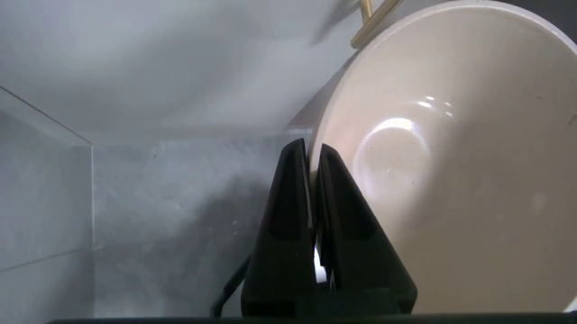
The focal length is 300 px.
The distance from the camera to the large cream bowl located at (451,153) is 172 millimeters.
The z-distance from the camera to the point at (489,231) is 163 millimeters.
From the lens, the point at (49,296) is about 485 millimeters away.
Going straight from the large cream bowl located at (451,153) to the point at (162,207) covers 680 millimeters.
